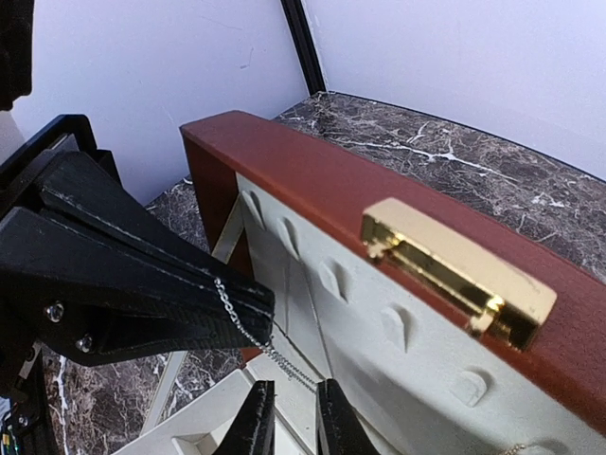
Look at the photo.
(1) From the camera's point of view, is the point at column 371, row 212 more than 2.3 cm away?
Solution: Yes.
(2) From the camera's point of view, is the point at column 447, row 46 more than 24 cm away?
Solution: Yes.
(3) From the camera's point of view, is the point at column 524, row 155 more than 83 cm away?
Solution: No.
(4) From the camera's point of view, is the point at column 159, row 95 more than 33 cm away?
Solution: Yes.
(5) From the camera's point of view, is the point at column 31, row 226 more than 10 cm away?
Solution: No.
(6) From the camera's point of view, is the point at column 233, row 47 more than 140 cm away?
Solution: No.
